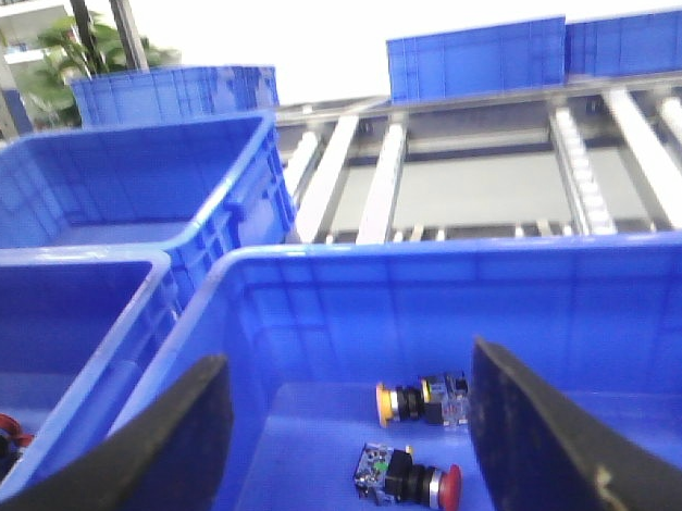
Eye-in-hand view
Q: Tell me how far into the scene pixel 199,303 sits, measured from the camera.
A: 6.9 inches
B: 16.2 inches
C: 10.6 inches
D: 24.6 inches
A: B: 16.2 inches
Q: Which has more distance from the camera: pixel 599,50 or pixel 322,164?
A: pixel 322,164
B: pixel 599,50
A: B: pixel 599,50
Q: How far away from the viewer does pixel 421,474 sit?
A: 16.4 inches
B: 24.6 inches
A: A: 16.4 inches
Q: Can you tell how far pixel 419,282 is from the camera?
A: 34.1 inches
B: 17.0 inches
A: B: 17.0 inches
Q: Pixel 322,164 to pixel 199,303, how far?
A: 21.8 inches
B: 47.1 inches
A: A: 21.8 inches
Q: dist pixel 419,282 to pixel 421,474?
A: 2.9 inches
B: 5.8 inches
C: 4.1 inches
A: B: 5.8 inches
Q: What's the depth of pixel 168,104 in this frame?
A: 109.9 inches
B: 61.1 inches
C: 197.6 inches
D: 355.4 inches
A: B: 61.1 inches
